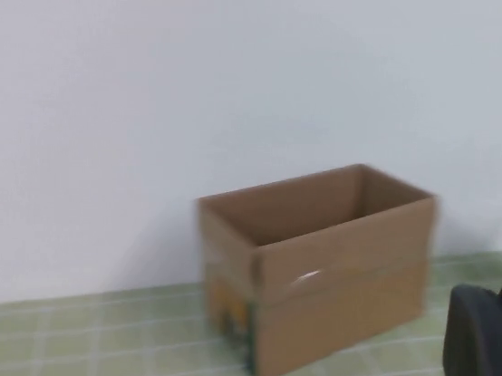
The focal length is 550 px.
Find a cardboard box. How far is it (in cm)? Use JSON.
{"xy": [318, 261], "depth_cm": 43.8}
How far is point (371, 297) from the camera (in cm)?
50.4
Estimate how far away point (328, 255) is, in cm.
44.3
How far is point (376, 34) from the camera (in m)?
0.544
